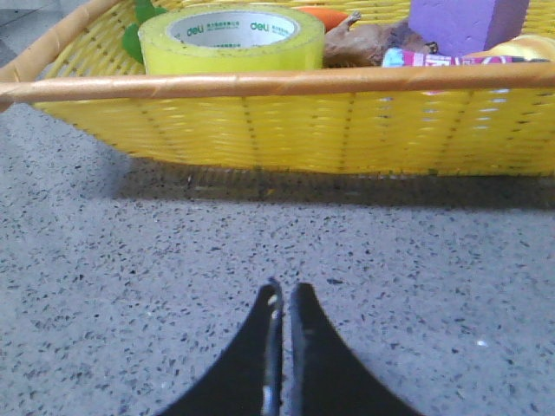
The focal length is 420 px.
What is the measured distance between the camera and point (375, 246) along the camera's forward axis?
0.191 metres

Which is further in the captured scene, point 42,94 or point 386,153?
point 386,153

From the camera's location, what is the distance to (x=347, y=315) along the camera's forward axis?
0.163m

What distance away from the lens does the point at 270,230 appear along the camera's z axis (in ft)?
0.659

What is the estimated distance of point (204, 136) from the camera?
0.199 m

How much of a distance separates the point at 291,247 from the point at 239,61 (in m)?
0.101

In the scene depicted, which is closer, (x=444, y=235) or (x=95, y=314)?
(x=95, y=314)

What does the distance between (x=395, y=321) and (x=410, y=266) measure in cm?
3.0

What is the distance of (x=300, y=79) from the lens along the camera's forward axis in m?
0.162

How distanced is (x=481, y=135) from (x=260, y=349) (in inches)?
5.92

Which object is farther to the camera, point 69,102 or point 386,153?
point 386,153

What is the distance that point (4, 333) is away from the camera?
160 mm

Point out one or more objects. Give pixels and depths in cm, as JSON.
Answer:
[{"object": "yellow basket", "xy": [277, 121], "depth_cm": 18.5}]

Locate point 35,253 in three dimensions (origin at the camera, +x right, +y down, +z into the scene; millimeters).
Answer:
(-110, 25, 193)

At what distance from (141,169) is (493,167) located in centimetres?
18.7

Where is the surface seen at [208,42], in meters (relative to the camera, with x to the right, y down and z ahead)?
(-0.051, -0.110, 0.298)

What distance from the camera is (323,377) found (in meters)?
0.072

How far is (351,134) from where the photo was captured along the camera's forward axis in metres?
0.191
